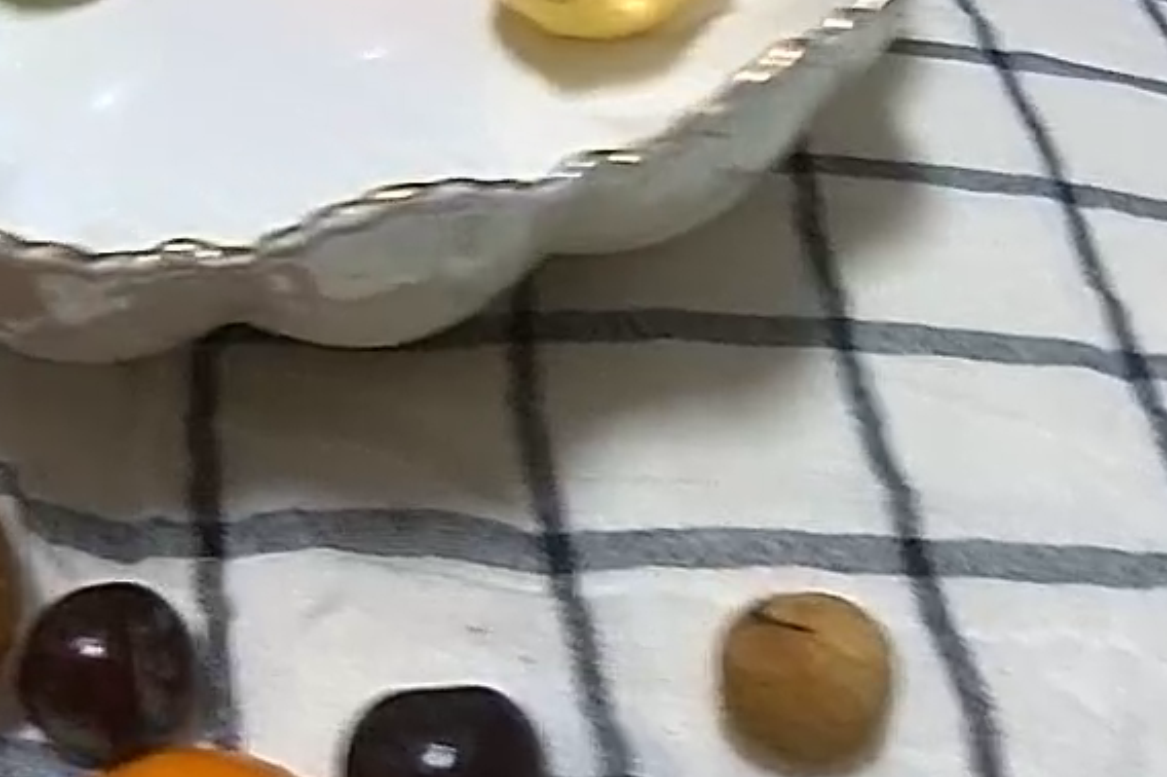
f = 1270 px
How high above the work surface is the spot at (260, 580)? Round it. approximately 0.00 meters
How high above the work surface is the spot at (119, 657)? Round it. approximately 0.02 meters
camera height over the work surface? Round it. approximately 0.17 meters
